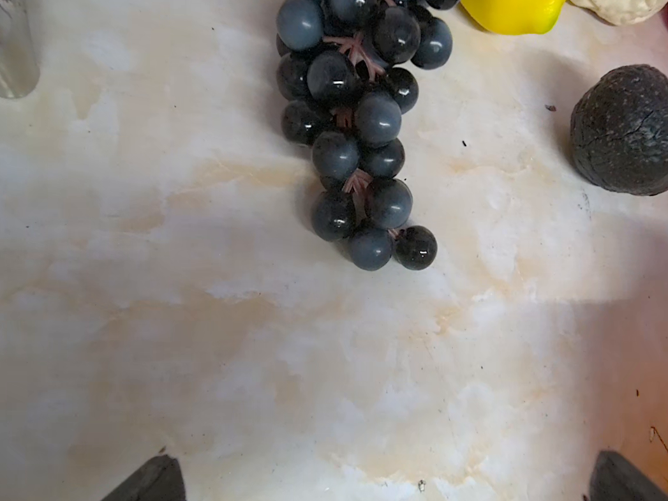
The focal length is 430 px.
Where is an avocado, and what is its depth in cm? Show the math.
Pixel: (631, 128)
Endpoints: (631, 65), (631, 193)
Apparent size = 193 - 65 = 128 px
Physical size ≈ 6.3 cm
Distance from the camera = focal length · physical size / apparent size = 430 · 6.3 / 128 = 21.2 cm
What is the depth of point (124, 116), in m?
0.156
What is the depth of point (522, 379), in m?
0.203
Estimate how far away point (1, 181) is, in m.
0.136
